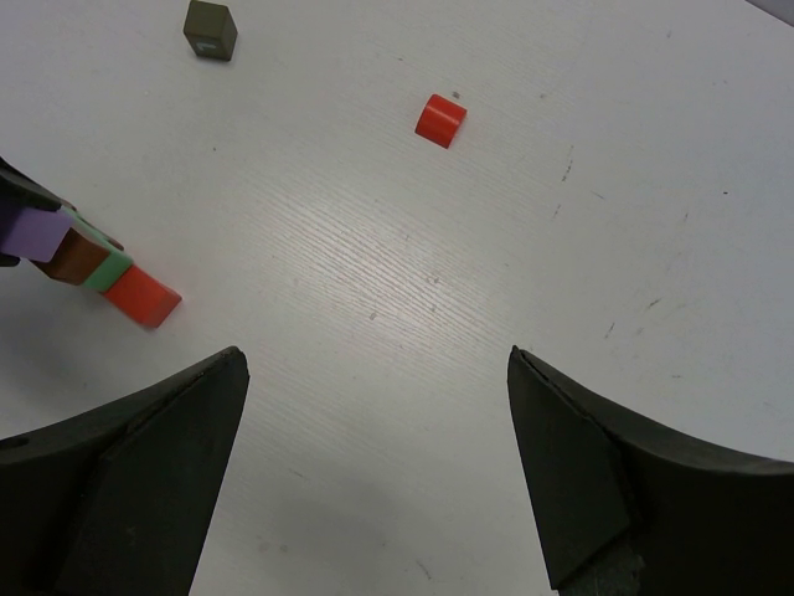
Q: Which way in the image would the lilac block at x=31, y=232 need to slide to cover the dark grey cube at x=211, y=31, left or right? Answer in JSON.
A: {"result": "right"}
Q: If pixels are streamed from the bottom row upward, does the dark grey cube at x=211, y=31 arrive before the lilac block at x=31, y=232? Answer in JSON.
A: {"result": "no"}
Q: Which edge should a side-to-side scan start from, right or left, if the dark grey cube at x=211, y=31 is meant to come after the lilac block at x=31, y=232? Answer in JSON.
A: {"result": "left"}
